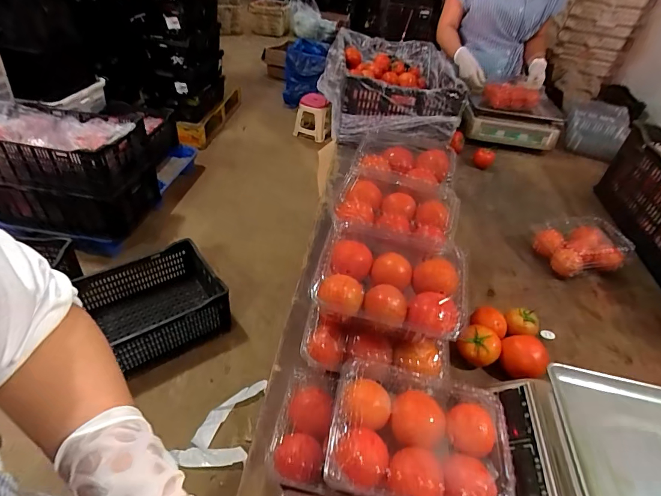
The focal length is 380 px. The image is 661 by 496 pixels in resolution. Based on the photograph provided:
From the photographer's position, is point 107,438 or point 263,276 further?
point 263,276

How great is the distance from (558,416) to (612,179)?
91.8 centimetres

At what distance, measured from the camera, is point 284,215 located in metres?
2.038

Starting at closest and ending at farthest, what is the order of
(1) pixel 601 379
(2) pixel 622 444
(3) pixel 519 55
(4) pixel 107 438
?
(4) pixel 107 438, (2) pixel 622 444, (1) pixel 601 379, (3) pixel 519 55

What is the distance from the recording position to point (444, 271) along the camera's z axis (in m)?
0.512

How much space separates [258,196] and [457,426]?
70.87 inches

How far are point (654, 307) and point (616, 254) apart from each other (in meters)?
0.162

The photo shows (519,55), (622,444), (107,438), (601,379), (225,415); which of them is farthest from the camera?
(519,55)

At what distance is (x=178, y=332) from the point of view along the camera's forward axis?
132.8cm

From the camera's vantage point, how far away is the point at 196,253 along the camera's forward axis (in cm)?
149.8

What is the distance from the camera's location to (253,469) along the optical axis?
1.635 ft

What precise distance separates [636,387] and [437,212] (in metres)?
0.368

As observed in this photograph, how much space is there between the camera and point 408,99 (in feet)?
3.653

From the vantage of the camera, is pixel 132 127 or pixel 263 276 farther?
pixel 263 276

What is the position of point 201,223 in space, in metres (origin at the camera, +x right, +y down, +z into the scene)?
(-0.652, -0.123, 1.891)

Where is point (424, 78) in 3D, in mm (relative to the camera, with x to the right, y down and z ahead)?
(364, -656, 1452)

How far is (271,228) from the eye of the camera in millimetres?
1969

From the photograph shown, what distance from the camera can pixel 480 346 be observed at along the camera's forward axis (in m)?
0.635

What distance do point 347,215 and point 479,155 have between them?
2.613ft

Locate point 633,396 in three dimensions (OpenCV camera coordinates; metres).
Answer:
(0.411, 0.201, 0.510)

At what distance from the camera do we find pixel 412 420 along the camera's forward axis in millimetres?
452

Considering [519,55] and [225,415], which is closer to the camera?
[225,415]

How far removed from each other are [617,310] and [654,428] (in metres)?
0.396
